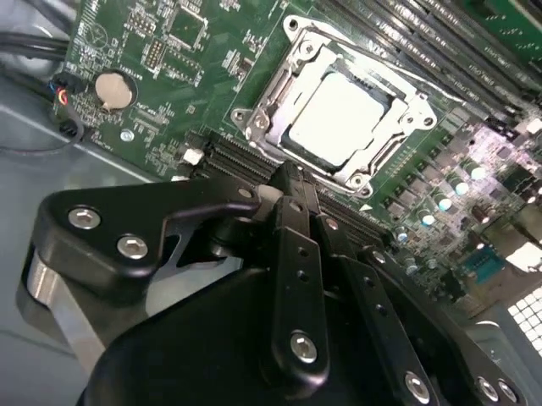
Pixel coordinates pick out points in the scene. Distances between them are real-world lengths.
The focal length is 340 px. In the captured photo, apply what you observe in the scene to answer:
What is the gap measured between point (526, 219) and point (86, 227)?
251 millimetres

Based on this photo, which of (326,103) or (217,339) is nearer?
(217,339)

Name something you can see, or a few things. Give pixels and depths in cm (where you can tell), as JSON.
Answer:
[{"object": "round silver coin battery", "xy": [114, 90], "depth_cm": 18.3}, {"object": "green motherboard", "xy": [162, 76], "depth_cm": 18.4}, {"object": "square window", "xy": [338, 118]}]

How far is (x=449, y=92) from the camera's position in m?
0.18

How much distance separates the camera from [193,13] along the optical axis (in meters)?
0.17

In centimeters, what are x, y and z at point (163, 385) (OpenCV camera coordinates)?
(-1.7, 2.9, 5.2)

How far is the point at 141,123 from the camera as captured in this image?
0.651ft

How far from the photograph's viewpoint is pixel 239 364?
2.42 inches

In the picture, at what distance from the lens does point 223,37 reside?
0.568ft

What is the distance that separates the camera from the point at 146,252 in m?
0.07

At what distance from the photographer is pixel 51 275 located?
0.225 feet

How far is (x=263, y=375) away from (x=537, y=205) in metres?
0.23

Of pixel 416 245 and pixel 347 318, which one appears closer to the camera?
pixel 347 318

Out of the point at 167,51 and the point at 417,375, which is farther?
the point at 167,51

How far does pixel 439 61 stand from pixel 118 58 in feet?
0.56

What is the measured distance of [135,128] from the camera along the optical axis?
200 millimetres

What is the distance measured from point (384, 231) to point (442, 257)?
0.06 m

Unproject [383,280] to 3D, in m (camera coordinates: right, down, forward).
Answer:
(0.036, 0.025, 0.107)
